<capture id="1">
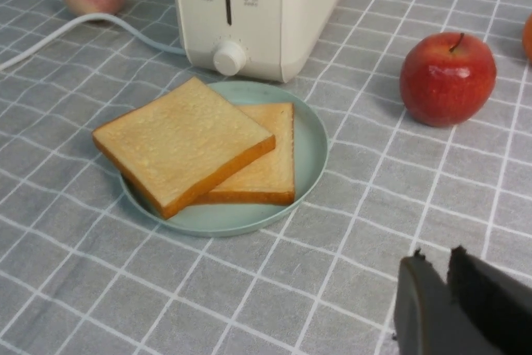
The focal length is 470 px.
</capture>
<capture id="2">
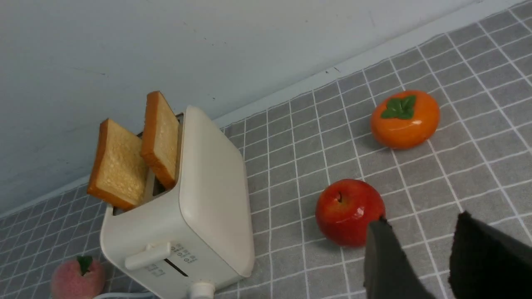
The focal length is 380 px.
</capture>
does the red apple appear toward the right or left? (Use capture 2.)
right
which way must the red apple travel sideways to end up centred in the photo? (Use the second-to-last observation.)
left
